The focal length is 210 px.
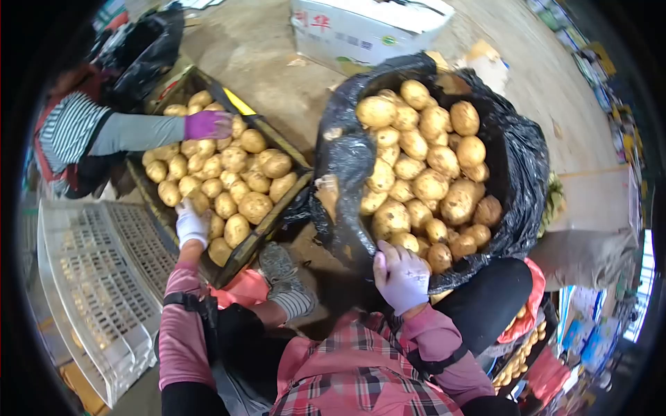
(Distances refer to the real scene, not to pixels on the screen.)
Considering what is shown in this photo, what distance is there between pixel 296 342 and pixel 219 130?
1.855 ft

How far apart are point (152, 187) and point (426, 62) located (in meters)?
0.822

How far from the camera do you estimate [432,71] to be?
363mm

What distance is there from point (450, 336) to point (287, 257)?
0.514 m

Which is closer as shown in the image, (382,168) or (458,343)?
(458,343)

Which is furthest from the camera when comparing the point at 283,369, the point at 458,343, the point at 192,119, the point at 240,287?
the point at 240,287

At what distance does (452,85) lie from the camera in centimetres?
38.1

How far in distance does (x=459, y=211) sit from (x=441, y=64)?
36.8 cm

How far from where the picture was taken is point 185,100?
484 mm

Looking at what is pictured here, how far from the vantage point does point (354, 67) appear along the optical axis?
0.575m

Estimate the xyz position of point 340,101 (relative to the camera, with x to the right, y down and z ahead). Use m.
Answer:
(-0.003, -0.226, 0.346)

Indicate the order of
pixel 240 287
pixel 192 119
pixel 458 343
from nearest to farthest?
pixel 458 343 < pixel 192 119 < pixel 240 287

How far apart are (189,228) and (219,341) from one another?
0.854ft

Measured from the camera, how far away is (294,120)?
67.1 cm

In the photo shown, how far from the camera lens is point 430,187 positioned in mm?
491

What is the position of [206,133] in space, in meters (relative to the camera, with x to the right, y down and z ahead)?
(-0.364, -0.243, 0.447)

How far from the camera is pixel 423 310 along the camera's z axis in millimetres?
335

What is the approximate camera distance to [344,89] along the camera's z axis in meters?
0.340

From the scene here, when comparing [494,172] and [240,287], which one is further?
[240,287]

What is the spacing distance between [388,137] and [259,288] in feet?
1.976

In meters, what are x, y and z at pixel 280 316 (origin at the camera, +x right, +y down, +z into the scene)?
(-0.161, 0.240, 0.500)

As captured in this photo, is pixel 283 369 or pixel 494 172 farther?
pixel 494 172

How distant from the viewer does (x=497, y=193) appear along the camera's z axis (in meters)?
0.437
